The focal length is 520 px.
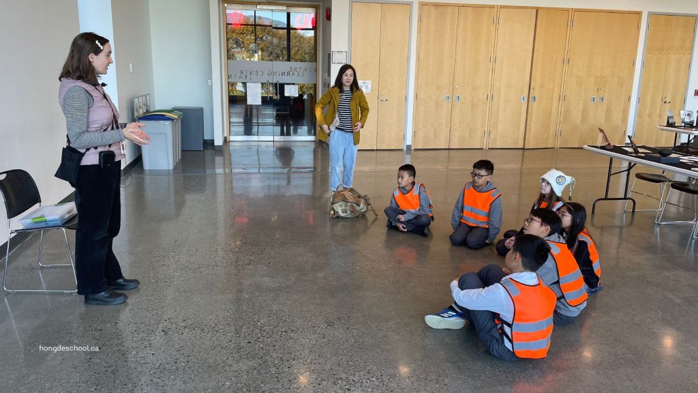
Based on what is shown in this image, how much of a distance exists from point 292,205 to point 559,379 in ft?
12.9

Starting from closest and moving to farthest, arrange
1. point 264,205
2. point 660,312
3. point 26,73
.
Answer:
point 660,312, point 26,73, point 264,205

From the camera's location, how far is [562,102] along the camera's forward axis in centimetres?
1094

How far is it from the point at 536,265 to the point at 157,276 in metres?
2.76

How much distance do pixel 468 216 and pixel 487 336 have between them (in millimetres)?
2045

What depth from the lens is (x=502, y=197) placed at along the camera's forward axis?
6754 millimetres

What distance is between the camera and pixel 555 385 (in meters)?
2.71

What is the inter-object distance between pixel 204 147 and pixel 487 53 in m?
6.01

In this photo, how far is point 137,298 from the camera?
3602 millimetres

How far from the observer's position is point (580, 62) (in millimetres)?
10750

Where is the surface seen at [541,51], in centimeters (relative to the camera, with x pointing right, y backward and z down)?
(394, -1055, -296)

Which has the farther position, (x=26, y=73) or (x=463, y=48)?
(x=463, y=48)

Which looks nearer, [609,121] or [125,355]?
[125,355]

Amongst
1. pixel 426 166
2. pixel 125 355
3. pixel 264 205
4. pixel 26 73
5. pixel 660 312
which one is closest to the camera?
pixel 125 355

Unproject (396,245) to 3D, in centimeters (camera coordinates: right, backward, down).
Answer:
(44, -480, 45)

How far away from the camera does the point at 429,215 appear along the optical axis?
16.6 feet

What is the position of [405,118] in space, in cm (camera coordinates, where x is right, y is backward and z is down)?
(115, -1045, -158)

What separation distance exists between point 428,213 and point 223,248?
1981 mm

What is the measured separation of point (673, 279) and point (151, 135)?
703 cm

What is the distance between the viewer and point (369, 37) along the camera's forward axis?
9.91m

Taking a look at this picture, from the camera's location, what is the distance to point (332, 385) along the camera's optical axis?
2666 millimetres

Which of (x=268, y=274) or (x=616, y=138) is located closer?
(x=268, y=274)

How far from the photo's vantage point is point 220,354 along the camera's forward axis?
9.62 ft
